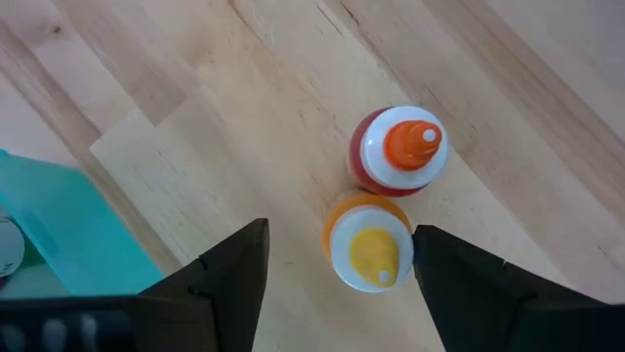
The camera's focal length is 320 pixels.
The orange-capped bottle near (398, 150), relative to the gripper: left side or right side?
Right.
whats the distance gripper tips -> the yellow-capped bottle near (367, 250)
I need it in centimetres.
1.7 cm.
